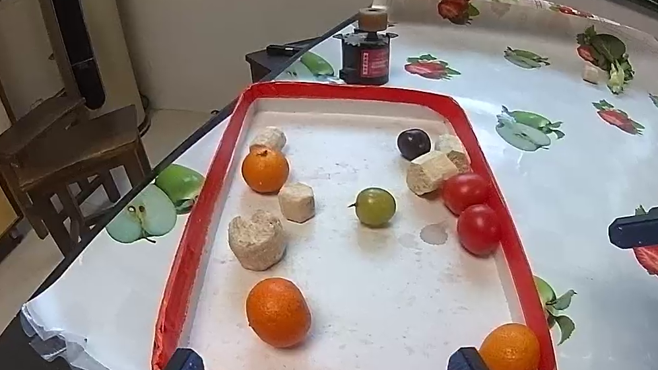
Q1. To push the red tray @ 193,246 off the nearer of the photo's left and right edges, which side of it do I poke, right or left?
A1. right

Q2. Which side should I shove the red tray @ 193,246 from, left or right, so it slides out of the frame across the more distant side edge?
A2. left

